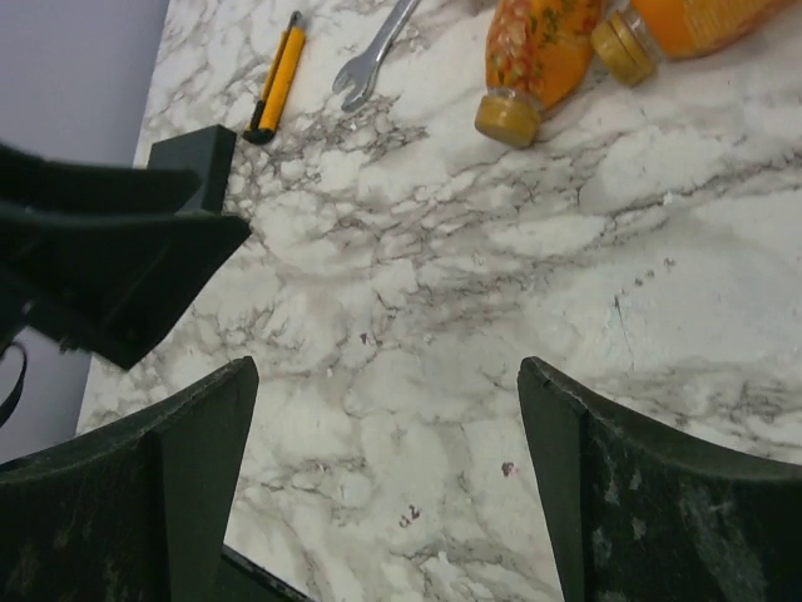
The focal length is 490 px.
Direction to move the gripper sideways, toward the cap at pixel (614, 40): right.
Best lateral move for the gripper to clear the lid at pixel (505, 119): left.
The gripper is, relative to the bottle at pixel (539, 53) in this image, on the left.
